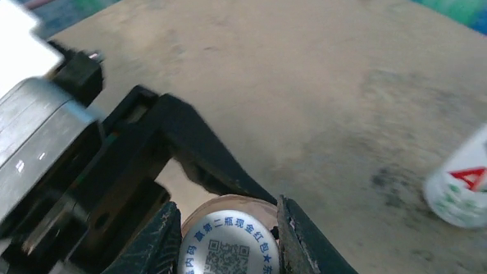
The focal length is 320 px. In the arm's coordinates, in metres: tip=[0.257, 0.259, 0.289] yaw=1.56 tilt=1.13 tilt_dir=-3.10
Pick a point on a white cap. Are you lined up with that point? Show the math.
White cap: pixel (229, 253)
Spot straight below the gripper: (229, 217)
Gap right in the picture: about 0.000 m
Gap up in the picture: about -0.010 m
Picture right, in the arm's axes = (cos(yaw), sin(yaw)) = (cos(1.56), sin(1.56)) = (0.011, 1.000)
Picture up, in the arm's axes = (-sin(yaw), cos(yaw)) = (-1.000, 0.011)
Move = gap right * picture right + gap up * picture up = 0.000 * (0.011, 1.000) + (-0.010) * (-1.000, 0.011) = (0.010, 0.000) m
Target = tip + move = (0.257, 0.259) + (0.010, 0.000) = (0.267, 0.259) m
Distance to move = sqrt(0.010^2 + 0.000^2) = 0.010 m
Lined up (within 0.02 m)? 0.010 < 0.02, so yes
